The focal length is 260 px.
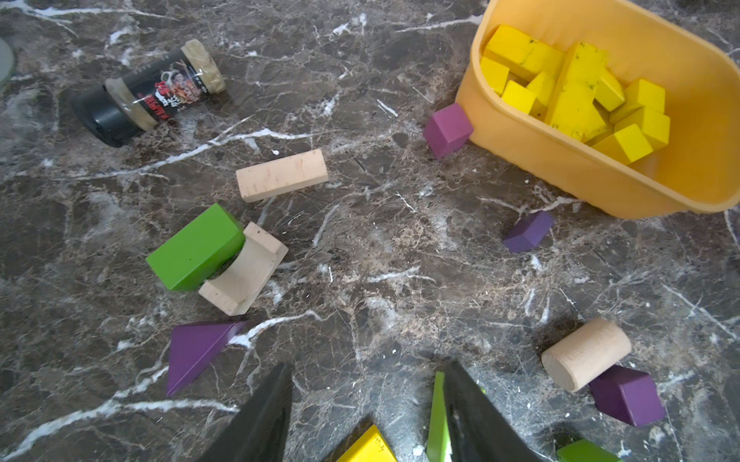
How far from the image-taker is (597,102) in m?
0.285

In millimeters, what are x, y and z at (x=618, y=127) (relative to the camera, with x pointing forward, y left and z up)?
(276, -268, 102)

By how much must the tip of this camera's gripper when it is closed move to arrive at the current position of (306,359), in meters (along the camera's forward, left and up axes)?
(0.113, 0.049, -0.047)

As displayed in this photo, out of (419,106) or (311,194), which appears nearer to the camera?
(311,194)

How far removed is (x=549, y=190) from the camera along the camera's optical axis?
0.861 feet

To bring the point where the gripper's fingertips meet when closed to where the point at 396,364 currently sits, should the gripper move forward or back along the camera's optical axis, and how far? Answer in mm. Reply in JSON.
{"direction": "forward", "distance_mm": 118}

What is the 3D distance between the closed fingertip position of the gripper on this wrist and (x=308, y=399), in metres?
0.137

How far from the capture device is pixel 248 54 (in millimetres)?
263

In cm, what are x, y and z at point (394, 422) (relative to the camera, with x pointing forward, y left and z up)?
(20.4, -2.1, -14.3)

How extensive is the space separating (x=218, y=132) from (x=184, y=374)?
0.190m

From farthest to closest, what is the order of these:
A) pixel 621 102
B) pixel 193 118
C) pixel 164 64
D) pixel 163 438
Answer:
pixel 621 102 → pixel 193 118 → pixel 164 64 → pixel 163 438

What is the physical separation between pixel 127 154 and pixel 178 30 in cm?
13.2

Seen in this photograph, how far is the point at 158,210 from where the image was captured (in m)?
0.221

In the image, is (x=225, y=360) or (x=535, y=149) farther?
(x=535, y=149)

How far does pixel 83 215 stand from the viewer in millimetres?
215

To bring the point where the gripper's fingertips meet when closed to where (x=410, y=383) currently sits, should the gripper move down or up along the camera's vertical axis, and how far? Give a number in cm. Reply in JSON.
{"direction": "down", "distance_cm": 6.7}

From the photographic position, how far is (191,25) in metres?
0.263

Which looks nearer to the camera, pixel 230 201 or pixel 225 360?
pixel 225 360

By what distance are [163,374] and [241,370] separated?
0.186 ft

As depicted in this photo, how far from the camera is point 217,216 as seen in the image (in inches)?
7.68

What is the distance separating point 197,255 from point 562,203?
1.084ft

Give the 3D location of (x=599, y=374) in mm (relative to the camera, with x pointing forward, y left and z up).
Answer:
(204, -183, -108)

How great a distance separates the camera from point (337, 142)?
25.1cm

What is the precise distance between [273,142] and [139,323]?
0.176 meters

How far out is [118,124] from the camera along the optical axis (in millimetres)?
205

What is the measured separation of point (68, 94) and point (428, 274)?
36.1 cm

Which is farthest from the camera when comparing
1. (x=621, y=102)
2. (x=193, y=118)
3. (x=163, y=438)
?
(x=621, y=102)
